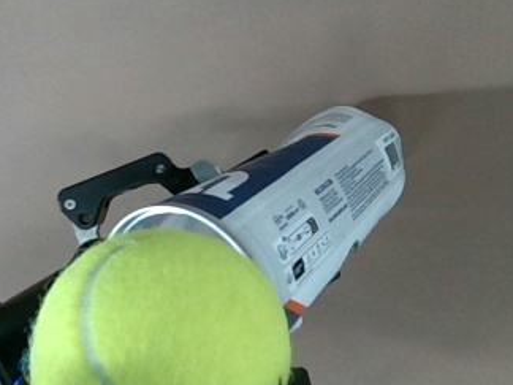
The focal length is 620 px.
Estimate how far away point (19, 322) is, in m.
0.276
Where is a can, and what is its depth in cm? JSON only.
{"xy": [298, 208], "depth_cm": 22.6}
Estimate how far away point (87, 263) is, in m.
0.127
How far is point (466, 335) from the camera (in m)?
0.401
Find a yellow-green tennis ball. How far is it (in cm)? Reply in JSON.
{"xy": [160, 352], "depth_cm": 11.2}
